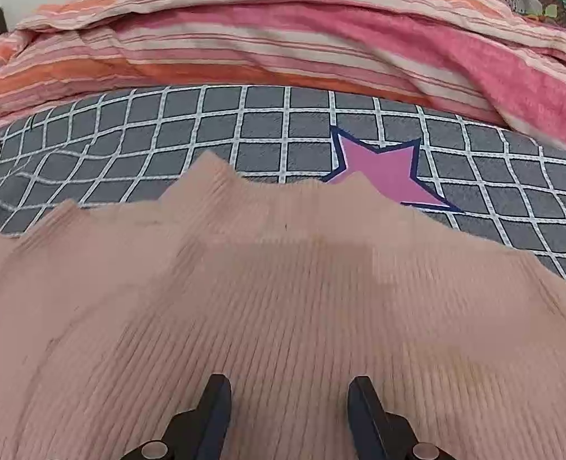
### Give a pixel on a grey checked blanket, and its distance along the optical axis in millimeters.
x=534, y=196, 255 millimetres

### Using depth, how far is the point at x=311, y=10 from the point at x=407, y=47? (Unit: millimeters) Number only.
108

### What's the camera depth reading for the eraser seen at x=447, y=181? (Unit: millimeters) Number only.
not in the image

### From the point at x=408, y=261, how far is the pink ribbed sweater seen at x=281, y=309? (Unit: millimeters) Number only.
78

